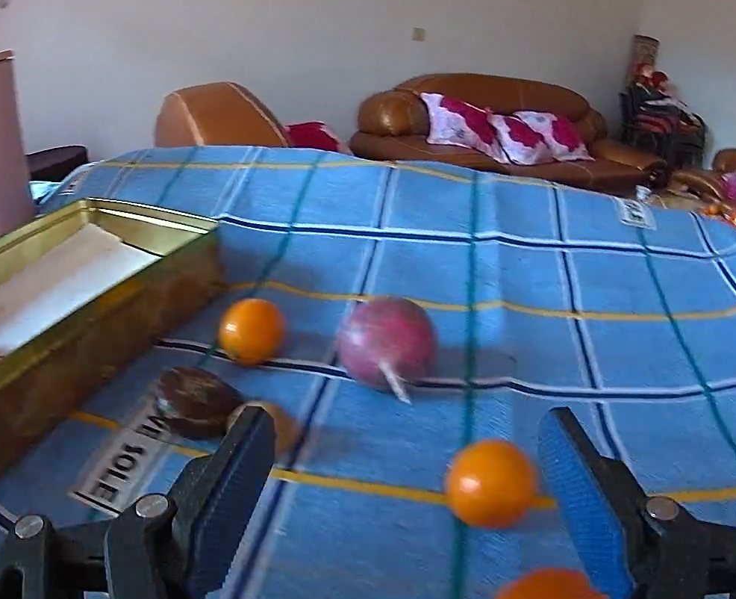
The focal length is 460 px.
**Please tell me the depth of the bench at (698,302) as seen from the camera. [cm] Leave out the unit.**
28.8

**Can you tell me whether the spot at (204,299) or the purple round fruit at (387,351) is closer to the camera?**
purple round fruit at (387,351)

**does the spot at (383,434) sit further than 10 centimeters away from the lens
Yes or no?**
yes

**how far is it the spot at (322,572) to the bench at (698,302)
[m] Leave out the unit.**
0.322

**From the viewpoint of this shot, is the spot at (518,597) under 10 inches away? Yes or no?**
yes

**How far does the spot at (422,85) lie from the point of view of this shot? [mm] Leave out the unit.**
2568

